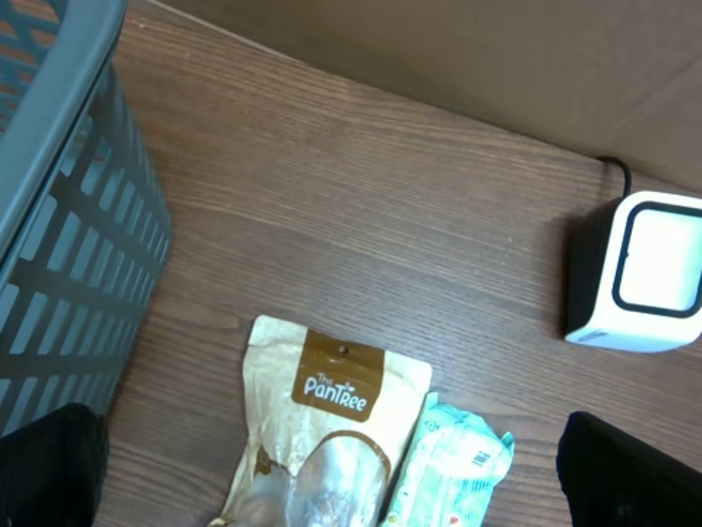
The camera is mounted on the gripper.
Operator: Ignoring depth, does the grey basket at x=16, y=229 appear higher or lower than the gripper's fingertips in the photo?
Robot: Higher
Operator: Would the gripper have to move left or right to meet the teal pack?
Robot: Right
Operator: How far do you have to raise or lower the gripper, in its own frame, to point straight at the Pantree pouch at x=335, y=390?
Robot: Down by 0.177 m
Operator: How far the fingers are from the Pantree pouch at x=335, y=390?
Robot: Approximately 0.280 m
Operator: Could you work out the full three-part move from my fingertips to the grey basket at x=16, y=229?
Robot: Left by 0.099 m; up by 0.016 m; forward by 0.070 m
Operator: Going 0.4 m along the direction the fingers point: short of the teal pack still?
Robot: No
